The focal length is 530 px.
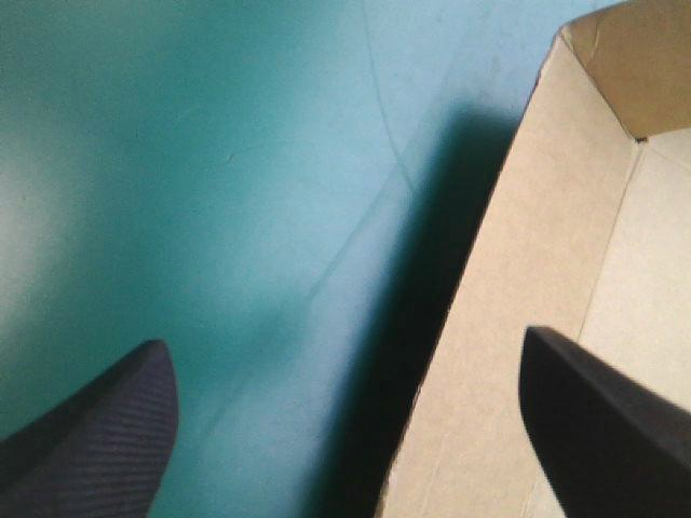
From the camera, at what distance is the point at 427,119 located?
246mm

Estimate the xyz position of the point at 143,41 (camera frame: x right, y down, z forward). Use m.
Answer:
(-0.078, -0.075, 0.212)

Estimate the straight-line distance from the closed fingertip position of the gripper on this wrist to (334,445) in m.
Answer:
0.118

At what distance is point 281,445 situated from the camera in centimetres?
21.7

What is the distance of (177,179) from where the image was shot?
0.695 feet

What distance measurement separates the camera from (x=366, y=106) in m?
0.237

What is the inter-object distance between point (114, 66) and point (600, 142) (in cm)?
21.8

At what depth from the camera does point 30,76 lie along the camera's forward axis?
0.199 m

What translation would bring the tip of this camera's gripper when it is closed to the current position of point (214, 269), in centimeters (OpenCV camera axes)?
(-5.2, -1.7, 9.4)

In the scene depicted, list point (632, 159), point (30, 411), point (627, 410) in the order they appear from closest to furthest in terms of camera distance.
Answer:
point (627, 410) → point (30, 411) → point (632, 159)

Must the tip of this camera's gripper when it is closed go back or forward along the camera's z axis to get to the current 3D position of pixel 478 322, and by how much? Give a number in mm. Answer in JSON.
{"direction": "forward", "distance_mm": 91}

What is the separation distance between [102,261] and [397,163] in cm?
12.8

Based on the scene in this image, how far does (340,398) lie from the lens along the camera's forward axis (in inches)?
8.87

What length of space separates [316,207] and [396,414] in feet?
0.316

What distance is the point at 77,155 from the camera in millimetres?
202

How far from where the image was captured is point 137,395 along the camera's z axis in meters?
0.099

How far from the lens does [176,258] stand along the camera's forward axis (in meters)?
0.210

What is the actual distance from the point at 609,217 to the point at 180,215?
20.8cm

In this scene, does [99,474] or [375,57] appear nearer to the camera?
[99,474]

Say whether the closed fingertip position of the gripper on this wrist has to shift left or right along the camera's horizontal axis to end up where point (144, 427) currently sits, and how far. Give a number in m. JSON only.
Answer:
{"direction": "left", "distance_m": 0.039}

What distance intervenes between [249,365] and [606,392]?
0.502 feet

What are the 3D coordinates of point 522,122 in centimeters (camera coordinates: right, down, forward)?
(7.2, -4.4, 21.4)

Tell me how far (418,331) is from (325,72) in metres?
0.121

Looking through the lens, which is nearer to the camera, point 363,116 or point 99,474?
point 99,474

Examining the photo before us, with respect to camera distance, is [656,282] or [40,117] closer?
[40,117]

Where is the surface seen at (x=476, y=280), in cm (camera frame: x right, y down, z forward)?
(5.2, 1.9, 20.7)

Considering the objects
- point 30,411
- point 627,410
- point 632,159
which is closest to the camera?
point 627,410
